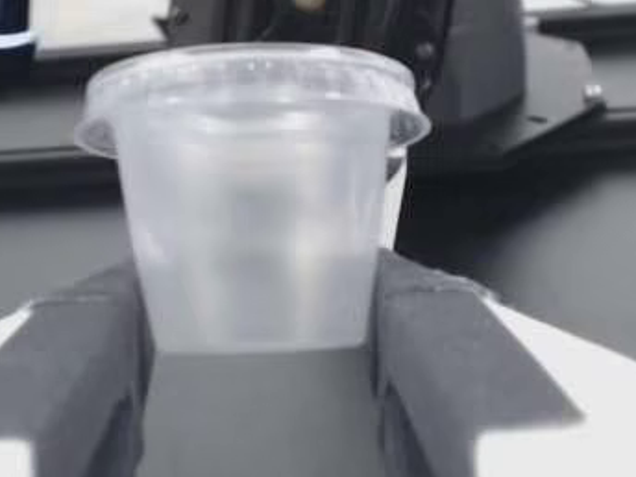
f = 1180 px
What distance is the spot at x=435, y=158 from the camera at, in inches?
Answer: 23.0
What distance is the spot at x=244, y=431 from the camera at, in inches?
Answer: 16.9
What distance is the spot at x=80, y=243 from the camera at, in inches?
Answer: 22.6
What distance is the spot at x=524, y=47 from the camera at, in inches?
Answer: 24.5
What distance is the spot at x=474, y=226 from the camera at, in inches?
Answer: 21.6
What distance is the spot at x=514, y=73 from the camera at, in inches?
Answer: 24.2
